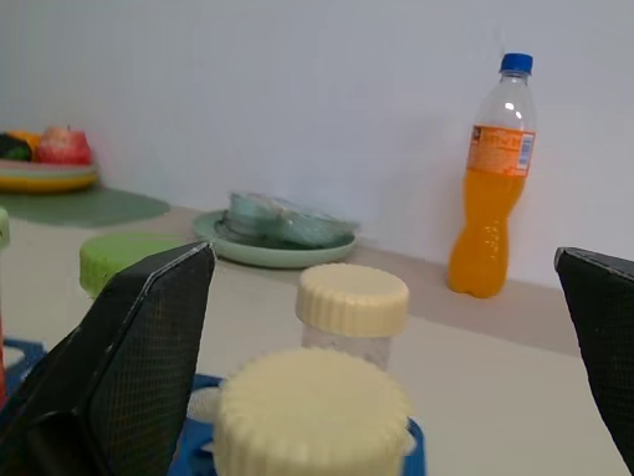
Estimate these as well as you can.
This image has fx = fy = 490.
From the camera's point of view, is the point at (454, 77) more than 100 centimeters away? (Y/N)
N
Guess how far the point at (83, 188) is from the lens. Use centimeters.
Around 77.9 centimeters
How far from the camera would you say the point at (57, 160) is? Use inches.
Around 29.6 inches
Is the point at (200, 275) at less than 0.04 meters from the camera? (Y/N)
N
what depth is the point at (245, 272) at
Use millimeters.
Around 510 millimeters
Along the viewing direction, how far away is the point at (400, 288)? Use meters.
Around 0.152 meters
